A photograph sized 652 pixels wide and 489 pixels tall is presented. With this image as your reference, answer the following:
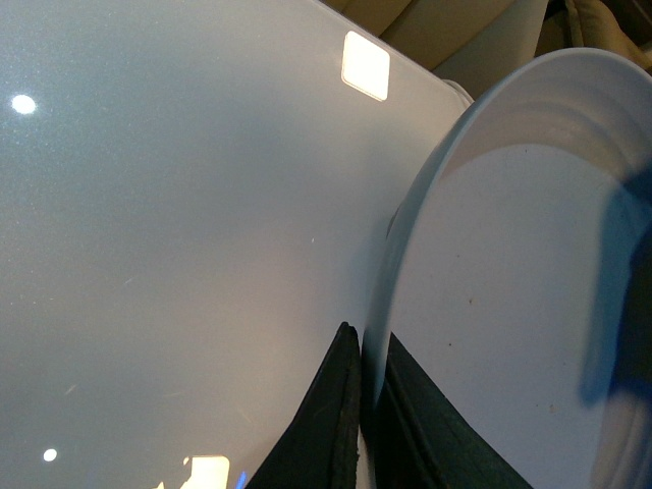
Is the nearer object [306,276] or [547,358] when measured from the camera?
[547,358]

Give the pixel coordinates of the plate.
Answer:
(510, 306)

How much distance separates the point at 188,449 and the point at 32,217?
22.8cm

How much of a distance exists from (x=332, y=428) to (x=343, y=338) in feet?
0.079

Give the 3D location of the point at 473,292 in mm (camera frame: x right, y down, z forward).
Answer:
(46, 13, 127)

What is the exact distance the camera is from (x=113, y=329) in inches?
13.01

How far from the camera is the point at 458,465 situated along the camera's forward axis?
0.201 ft

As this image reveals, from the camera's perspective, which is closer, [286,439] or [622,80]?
[286,439]

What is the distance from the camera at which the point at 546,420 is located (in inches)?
5.92

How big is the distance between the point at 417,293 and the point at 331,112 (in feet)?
1.487

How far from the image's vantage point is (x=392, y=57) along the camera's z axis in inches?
24.48

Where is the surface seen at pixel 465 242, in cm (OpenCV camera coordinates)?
(4.3, -0.2, 12.5)

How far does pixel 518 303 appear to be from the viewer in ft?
0.461

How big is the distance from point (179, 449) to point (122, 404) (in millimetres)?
62

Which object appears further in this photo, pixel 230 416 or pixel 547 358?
pixel 230 416

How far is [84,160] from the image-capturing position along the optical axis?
0.345 metres

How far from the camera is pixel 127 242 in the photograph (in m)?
0.351

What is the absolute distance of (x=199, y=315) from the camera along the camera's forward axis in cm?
37.3
